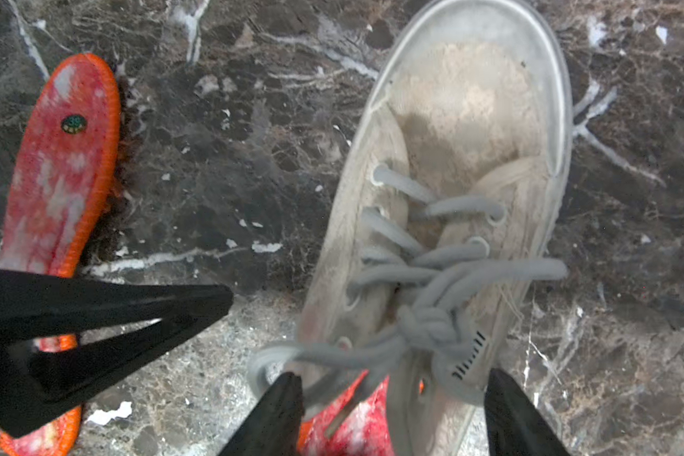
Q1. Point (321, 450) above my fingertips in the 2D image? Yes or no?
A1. No.

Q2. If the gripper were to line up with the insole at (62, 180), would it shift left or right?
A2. left

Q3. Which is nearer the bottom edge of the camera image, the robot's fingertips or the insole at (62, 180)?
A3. The robot's fingertips.

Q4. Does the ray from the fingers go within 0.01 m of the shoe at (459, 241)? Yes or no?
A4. No.

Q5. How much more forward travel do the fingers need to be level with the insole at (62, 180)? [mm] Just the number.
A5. 131

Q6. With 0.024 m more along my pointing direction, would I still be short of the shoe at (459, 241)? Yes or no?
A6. Yes.

